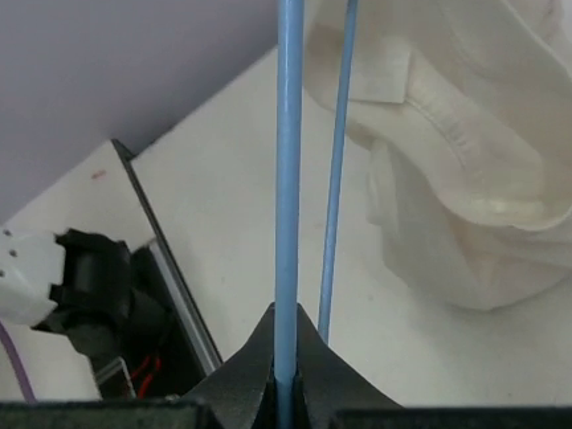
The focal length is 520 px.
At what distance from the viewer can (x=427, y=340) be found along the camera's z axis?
0.417m

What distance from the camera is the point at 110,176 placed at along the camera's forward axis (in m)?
0.668

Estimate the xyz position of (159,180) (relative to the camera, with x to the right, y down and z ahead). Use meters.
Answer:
(-0.155, -0.041, 0.642)

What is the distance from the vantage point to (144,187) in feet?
2.128

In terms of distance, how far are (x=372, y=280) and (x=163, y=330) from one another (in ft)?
0.684

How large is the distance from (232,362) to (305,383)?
1.8 cm

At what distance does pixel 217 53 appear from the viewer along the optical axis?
693mm

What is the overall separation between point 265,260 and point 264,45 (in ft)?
1.100

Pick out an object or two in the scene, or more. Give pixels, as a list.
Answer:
- t-shirt [479, 155]

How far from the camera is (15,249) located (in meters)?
0.385

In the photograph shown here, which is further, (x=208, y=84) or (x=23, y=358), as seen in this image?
(x=208, y=84)

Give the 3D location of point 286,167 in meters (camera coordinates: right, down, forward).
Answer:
(0.000, -0.008, 0.091)

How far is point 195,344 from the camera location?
49.8cm

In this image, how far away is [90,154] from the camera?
705 mm

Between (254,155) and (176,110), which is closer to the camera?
(254,155)

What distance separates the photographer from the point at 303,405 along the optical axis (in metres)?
0.079

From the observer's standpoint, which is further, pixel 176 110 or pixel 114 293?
pixel 176 110

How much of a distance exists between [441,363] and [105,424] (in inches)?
16.05
